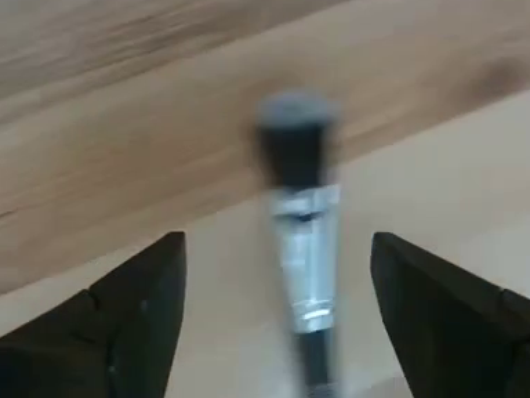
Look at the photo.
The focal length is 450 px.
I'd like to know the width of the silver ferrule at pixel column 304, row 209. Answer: 0.7 in
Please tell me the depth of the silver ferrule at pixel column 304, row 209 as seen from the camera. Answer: 5.4 in
